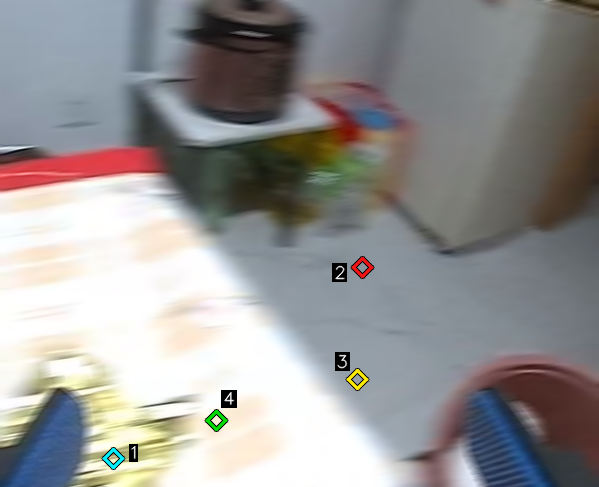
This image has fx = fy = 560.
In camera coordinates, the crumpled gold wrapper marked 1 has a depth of 32.3 centimetres.
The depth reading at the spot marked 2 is 164.2 centimetres.
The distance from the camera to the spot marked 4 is 36.2 centimetres.
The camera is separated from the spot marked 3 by 133.5 centimetres.
